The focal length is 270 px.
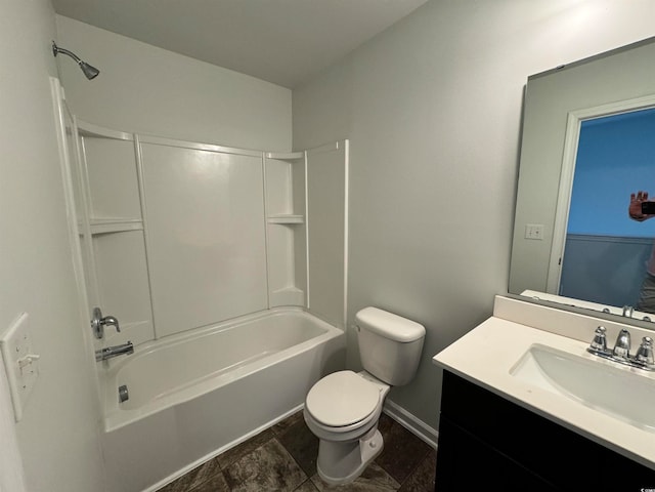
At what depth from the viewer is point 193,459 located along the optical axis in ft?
4.85

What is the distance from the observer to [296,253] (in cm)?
255

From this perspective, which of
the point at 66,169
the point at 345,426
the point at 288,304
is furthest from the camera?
the point at 288,304

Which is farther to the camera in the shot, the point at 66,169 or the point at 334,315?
the point at 334,315

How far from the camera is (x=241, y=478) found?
1.42m

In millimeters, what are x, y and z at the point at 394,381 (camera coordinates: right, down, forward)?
(379, 766, 1554)

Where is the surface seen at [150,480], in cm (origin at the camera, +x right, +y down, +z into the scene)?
(-87, 115, 135)

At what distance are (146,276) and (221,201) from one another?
2.41 ft

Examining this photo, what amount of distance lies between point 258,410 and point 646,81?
226cm

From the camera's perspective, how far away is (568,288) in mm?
1102

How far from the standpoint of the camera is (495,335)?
111 cm

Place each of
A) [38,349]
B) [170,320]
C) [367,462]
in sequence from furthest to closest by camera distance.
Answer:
[170,320] → [367,462] → [38,349]

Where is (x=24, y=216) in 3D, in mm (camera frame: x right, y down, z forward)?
(-615, -59, 558)

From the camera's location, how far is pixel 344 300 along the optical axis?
207cm

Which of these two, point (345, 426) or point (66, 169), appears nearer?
point (66, 169)

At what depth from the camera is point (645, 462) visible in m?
0.59

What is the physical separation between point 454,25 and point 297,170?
146 cm

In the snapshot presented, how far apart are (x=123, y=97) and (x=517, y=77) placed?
2145 mm

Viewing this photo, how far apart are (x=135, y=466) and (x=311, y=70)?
2591mm

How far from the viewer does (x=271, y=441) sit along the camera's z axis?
164cm

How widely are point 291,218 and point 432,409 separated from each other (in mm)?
1712

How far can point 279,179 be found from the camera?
2441 mm

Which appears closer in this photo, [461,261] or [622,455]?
[622,455]
